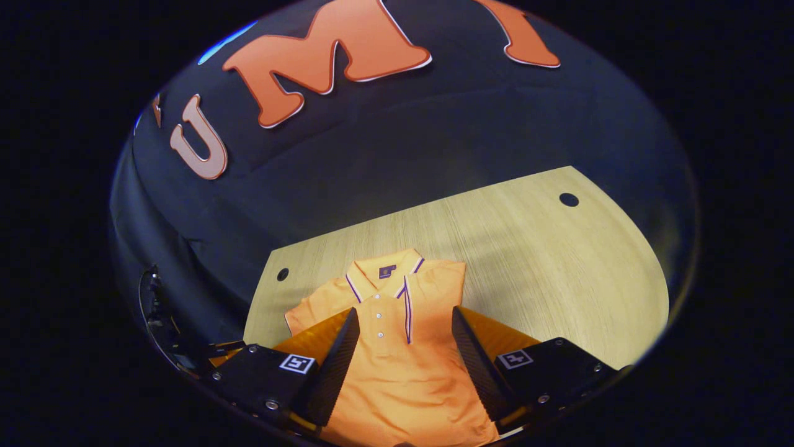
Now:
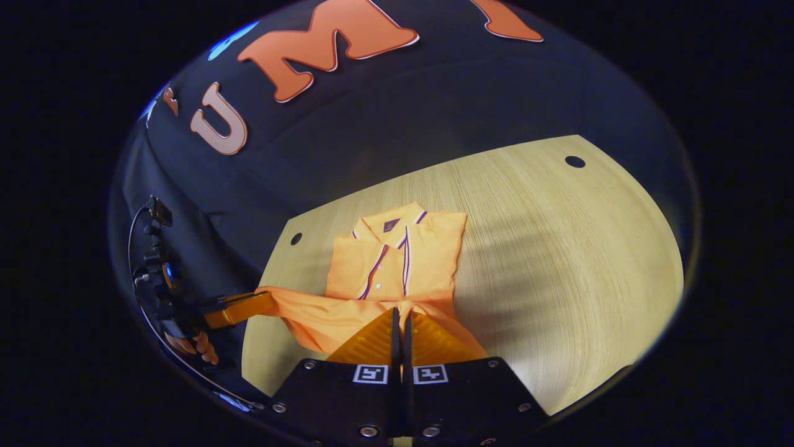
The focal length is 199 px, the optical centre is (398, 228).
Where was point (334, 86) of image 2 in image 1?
[327, 113]
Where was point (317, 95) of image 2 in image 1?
[307, 123]
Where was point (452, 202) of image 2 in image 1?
[448, 245]
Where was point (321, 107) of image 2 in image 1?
[310, 137]
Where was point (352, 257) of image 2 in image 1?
[348, 302]
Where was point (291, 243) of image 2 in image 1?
[278, 279]
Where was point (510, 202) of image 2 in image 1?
[507, 247]
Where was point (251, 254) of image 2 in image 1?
[235, 284]
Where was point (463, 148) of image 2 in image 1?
[456, 185]
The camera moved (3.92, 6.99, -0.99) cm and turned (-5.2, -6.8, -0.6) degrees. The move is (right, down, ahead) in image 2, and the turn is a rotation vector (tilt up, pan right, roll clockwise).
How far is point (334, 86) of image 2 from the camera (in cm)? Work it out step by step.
In image 1: (327, 113)
Lens distortion: too large to triangulate
Estimated depth ≈ 31.1 cm
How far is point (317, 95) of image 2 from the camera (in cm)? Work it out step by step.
In image 1: (307, 123)
Lens distortion: too large to triangulate
Estimated depth ≈ 32.7 cm
